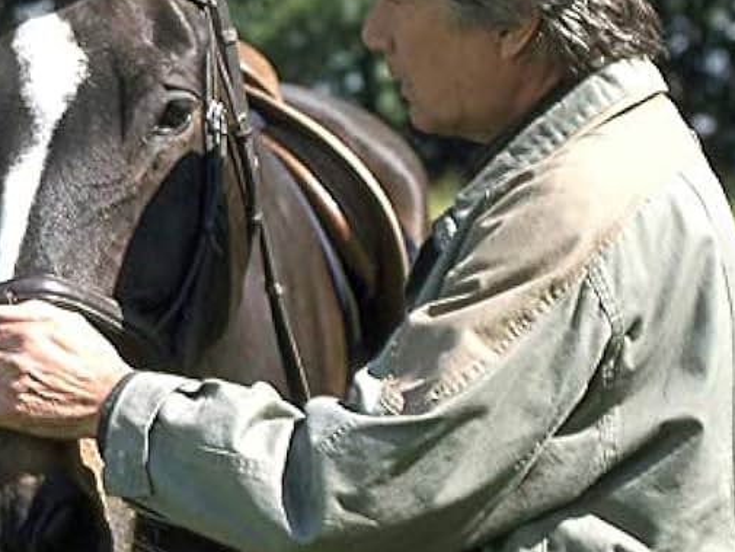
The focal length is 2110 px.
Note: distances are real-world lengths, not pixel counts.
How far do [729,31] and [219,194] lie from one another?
3227cm

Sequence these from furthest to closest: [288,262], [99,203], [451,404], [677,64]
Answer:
[677,64] → [288,262] → [99,203] → [451,404]

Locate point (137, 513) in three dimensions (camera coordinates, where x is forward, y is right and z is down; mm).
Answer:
(3497, -382, 394)

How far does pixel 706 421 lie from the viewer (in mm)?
2534

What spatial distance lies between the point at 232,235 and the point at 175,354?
0.90 ft

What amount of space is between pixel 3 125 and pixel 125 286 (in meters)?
0.31

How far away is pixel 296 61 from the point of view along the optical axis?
1726 inches

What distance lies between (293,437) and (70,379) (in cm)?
32

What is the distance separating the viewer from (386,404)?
2506 mm

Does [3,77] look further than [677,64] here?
No

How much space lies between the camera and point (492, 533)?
8.33ft

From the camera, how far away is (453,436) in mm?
2455

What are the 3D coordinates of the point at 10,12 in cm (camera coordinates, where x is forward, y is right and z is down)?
(337, -57, -42)

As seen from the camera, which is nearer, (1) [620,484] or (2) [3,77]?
(1) [620,484]

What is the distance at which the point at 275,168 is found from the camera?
4.65 meters

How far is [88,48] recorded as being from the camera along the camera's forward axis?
3294 millimetres

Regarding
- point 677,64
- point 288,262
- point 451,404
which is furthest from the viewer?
point 677,64

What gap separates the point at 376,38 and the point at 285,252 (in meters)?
1.79

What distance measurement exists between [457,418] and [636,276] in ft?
0.88

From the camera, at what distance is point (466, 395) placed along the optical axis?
2441mm

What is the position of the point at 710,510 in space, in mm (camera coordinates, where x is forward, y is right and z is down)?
(2568, 414, 283)

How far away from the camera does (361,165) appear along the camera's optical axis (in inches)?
214
